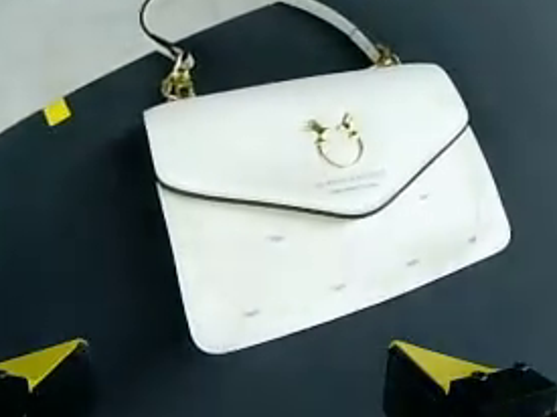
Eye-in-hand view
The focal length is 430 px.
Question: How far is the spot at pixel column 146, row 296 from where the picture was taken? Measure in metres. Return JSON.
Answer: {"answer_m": 0.255}

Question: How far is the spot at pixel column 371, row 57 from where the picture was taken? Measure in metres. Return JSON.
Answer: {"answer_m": 0.313}

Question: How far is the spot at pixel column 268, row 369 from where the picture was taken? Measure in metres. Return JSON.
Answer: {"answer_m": 0.266}

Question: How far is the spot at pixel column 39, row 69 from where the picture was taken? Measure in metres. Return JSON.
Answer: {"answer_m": 0.963}

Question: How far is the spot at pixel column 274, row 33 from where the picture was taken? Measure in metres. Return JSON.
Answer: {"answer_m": 0.306}

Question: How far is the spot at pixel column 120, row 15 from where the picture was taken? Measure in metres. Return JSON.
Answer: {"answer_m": 1.035}

